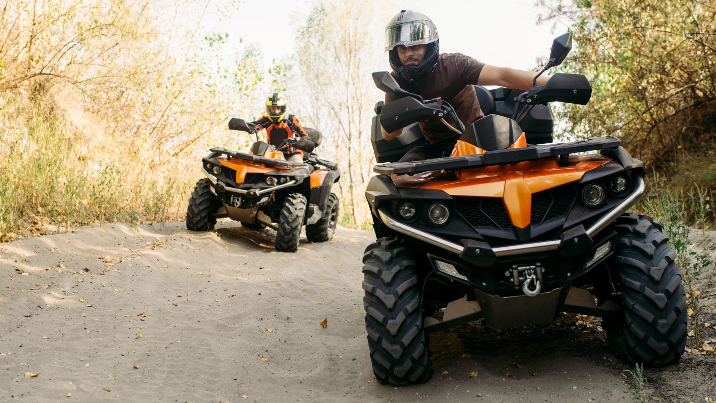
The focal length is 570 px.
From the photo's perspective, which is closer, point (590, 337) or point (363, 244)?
point (590, 337)

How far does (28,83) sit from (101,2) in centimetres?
292

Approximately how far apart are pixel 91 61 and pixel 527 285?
41.3 ft

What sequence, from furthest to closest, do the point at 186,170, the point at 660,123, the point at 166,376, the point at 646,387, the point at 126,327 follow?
the point at 186,170 → the point at 660,123 → the point at 126,327 → the point at 166,376 → the point at 646,387

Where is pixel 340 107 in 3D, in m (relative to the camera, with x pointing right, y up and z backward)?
(-0.93, 4.95, -30.33)

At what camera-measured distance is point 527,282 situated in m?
2.97

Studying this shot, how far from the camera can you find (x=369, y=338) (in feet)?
10.7

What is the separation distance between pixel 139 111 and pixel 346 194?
1795cm

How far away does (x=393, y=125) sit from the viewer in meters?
3.21

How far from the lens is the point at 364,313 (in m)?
5.38

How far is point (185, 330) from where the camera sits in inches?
181

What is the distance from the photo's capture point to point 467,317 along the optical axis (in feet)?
10.5

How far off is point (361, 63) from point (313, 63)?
2.47 meters

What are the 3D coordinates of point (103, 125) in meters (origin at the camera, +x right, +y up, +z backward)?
(-6.05, 1.80, -13.67)

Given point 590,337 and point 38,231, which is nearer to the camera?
point 590,337

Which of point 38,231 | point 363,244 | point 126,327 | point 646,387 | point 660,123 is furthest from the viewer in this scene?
point 363,244

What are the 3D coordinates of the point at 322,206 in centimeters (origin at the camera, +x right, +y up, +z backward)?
(-59, -9, -970)

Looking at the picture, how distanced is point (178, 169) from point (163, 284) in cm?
1021

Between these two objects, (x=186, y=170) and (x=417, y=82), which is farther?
(x=186, y=170)

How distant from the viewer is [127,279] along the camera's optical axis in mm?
5934

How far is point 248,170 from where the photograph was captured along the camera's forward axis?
8578mm

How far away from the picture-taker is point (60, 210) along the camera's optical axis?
7.95m

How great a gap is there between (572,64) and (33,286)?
32.5 feet
